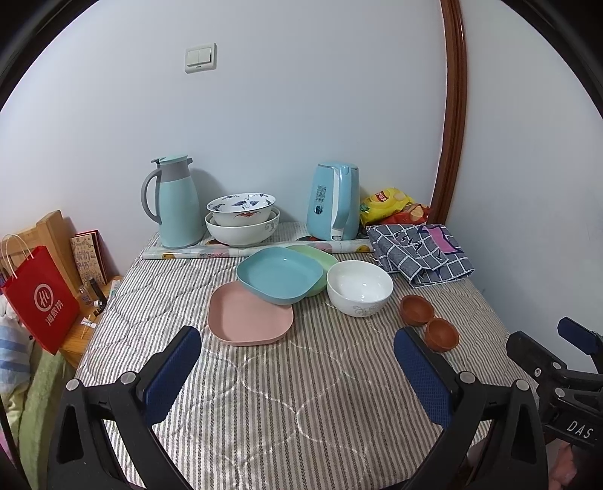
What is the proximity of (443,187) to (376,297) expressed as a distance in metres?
0.573

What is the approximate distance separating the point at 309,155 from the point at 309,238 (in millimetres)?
247

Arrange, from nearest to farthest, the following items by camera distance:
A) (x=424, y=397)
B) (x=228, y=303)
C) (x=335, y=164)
1. (x=424, y=397)
2. (x=228, y=303)
3. (x=335, y=164)

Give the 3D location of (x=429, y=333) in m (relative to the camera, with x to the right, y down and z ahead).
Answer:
(0.224, 0.121, 0.335)

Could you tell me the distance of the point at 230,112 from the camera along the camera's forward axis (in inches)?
20.73

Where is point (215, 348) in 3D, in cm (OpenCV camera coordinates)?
(-13.3, 14.0, 34.2)

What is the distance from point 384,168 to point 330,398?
26.57 inches

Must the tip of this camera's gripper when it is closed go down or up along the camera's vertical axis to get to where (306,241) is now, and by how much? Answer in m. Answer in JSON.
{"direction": "up", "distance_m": 0.086}

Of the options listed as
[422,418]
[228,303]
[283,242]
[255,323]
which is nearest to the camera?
[422,418]

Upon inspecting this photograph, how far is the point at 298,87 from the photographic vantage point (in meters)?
0.512

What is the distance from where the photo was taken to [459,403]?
0.175 ft

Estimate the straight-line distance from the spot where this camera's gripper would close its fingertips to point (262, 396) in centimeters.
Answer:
21.8

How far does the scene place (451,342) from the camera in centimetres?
32.7

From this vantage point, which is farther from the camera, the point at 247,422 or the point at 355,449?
the point at 247,422

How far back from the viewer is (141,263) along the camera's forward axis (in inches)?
20.11

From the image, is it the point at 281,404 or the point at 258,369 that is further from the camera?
the point at 258,369

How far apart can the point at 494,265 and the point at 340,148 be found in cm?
59.5

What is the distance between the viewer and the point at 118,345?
0.311 metres

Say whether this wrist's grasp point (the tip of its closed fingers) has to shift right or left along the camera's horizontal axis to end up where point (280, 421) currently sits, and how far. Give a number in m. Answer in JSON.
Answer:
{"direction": "left", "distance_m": 0.022}

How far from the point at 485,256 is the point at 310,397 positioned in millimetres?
664

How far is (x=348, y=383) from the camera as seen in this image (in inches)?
11.77

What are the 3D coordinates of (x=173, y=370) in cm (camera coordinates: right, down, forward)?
(-5.1, 4.4, 7.7)

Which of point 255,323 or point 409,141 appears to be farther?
point 409,141

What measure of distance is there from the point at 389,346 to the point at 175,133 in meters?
0.746

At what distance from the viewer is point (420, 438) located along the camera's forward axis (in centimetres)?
21.5

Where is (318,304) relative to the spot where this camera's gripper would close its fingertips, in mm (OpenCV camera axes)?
(39, 46, 303)

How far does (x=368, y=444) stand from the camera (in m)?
0.220
